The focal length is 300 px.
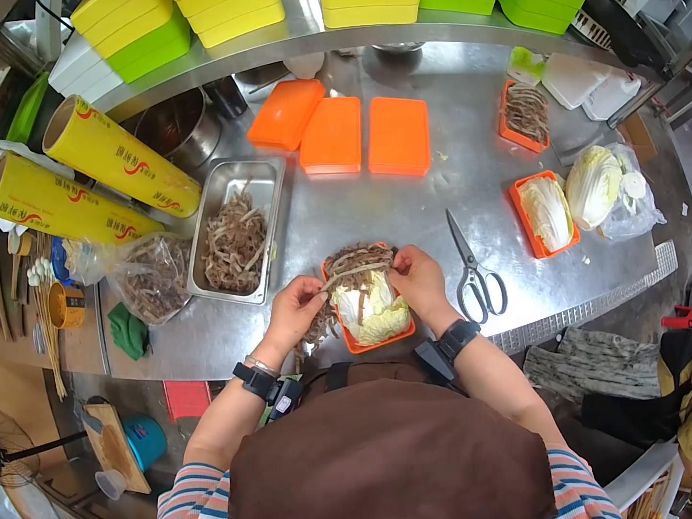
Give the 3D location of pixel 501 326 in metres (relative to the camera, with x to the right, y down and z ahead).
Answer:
(0.291, 0.128, 0.497)

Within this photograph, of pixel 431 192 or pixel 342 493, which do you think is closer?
pixel 342 493

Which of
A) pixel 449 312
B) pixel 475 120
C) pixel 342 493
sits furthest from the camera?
pixel 475 120

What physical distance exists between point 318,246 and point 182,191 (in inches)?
11.14

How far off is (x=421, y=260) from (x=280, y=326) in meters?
0.233

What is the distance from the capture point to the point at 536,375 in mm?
1073

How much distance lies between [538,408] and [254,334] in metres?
0.475

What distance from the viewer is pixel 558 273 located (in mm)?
511

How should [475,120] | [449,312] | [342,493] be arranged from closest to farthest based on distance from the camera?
[342,493]
[449,312]
[475,120]

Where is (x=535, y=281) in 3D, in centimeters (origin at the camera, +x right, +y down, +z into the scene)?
(37.9, 4.6, 51.0)

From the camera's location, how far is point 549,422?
25.4 centimetres

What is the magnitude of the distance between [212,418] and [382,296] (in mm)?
317

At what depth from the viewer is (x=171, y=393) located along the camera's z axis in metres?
0.980

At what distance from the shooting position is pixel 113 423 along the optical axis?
2.811 ft

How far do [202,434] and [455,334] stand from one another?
0.364 meters

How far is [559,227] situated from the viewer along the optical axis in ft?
1.548

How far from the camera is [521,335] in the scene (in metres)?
1.243

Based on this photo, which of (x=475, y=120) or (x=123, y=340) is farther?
(x=475, y=120)

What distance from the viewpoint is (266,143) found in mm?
514

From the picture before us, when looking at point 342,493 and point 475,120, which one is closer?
point 342,493

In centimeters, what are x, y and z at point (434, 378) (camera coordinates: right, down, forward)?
(12.7, 17.2, 39.4)

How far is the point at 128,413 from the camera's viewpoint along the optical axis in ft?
3.565

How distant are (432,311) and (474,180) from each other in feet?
0.987
